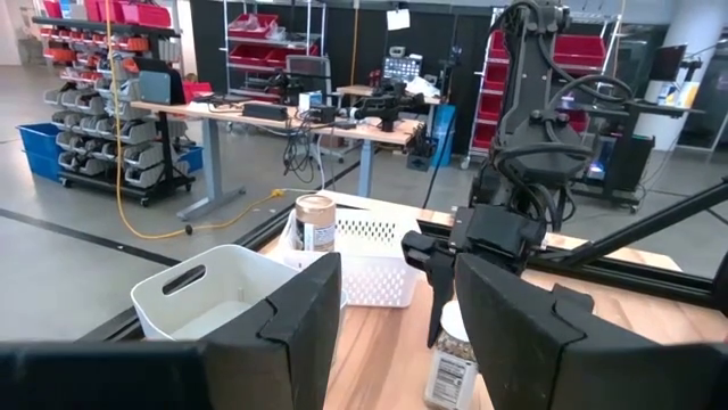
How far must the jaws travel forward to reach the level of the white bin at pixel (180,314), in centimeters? 26.0 cm
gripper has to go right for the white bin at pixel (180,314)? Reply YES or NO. NO
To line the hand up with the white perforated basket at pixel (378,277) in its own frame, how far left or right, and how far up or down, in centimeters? right: 0.3 cm, then down: 19.4 cm
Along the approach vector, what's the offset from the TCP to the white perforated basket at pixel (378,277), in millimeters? 326 mm
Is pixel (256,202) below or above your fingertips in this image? above
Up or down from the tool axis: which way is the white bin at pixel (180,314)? down
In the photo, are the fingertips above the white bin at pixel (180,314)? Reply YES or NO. YES
